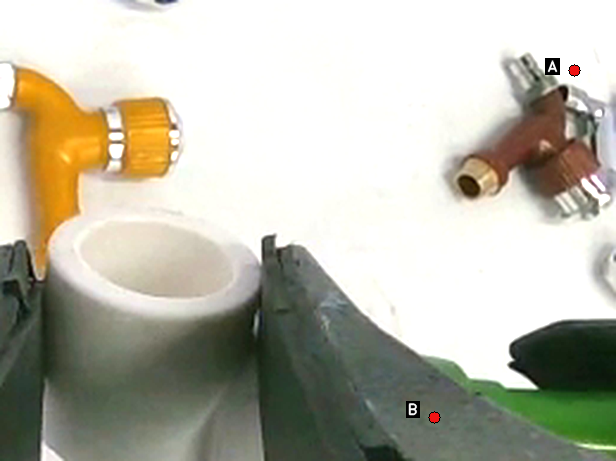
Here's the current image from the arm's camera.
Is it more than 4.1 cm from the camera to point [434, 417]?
Yes.
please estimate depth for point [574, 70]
64.5 cm.
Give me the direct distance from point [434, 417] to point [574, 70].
59.8 cm.
